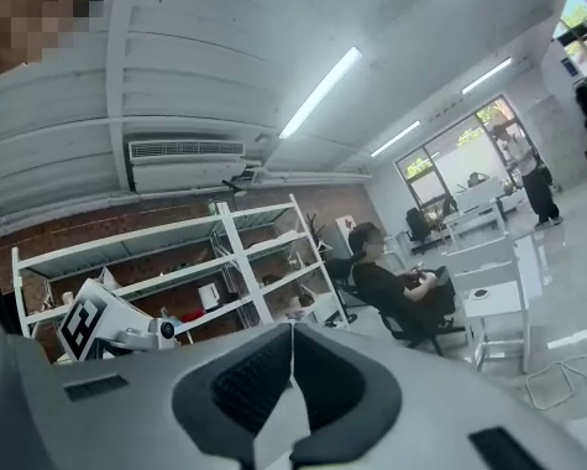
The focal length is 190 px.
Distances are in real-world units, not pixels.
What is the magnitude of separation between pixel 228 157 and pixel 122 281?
1812mm

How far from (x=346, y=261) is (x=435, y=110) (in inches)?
177.04

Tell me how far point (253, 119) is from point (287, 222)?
5.153 ft

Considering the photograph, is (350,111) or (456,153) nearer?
(350,111)

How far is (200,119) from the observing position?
162.8cm

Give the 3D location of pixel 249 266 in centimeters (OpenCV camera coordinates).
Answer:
(-42.5, 30.1, 173.6)

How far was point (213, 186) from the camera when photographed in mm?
2384

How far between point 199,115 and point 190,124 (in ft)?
0.439

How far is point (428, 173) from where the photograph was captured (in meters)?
4.105

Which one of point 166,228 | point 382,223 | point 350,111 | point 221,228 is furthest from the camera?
point 382,223

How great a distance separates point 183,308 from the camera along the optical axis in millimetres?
1756

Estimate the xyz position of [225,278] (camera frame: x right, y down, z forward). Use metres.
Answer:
(-0.805, 0.518, 2.098)

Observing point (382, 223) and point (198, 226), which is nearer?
point (198, 226)

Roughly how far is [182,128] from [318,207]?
104.70 inches

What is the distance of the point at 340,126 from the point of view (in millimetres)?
2771

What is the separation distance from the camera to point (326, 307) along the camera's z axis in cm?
276.9

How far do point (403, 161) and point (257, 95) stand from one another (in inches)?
172.23

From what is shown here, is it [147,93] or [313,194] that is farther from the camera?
[313,194]

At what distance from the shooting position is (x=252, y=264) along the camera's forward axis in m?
2.390

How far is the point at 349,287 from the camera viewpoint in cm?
113.6

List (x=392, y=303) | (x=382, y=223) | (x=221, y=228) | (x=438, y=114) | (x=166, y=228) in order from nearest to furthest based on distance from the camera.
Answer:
1. (x=392, y=303)
2. (x=166, y=228)
3. (x=221, y=228)
4. (x=438, y=114)
5. (x=382, y=223)

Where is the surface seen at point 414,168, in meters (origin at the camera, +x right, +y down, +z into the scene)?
(3.204, -1.768, 4.312)

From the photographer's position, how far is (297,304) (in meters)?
2.171
